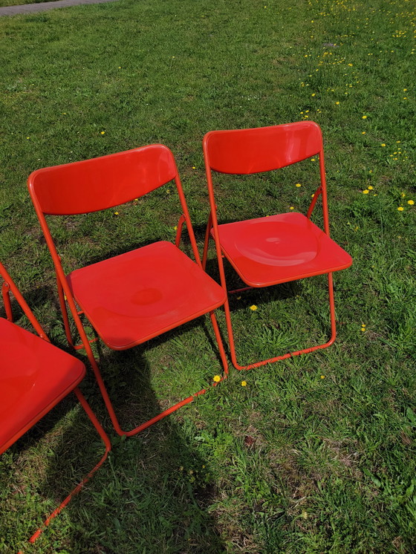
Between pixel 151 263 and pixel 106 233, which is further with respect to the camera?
pixel 106 233

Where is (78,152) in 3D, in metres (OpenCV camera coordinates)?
(-1.37, -1.32, 4.15)

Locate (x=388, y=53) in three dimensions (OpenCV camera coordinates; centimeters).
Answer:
(287, -355, 623)

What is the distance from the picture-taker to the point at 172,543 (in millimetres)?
1578

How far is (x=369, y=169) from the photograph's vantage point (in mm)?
3729

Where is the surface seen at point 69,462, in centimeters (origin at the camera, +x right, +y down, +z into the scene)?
(-64, 86, 182)

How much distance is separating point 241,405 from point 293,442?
1.01 feet

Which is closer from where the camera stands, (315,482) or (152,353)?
(315,482)

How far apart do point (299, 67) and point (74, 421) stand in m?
6.03

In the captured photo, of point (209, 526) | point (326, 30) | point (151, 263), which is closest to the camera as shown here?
point (209, 526)

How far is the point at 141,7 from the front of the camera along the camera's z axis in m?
10.1

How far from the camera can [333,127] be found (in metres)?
4.36

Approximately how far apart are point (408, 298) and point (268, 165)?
1262 mm

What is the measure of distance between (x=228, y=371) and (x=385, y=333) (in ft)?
3.21

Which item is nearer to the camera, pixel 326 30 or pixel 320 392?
pixel 320 392

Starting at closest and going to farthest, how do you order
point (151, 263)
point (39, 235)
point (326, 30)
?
point (151, 263) < point (39, 235) < point (326, 30)

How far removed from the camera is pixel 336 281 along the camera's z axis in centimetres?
266

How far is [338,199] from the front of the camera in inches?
135

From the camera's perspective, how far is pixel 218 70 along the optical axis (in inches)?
240

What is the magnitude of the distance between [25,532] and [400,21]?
9618 millimetres

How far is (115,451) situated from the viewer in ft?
6.06

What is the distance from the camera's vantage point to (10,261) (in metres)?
2.91

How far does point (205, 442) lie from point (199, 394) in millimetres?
259
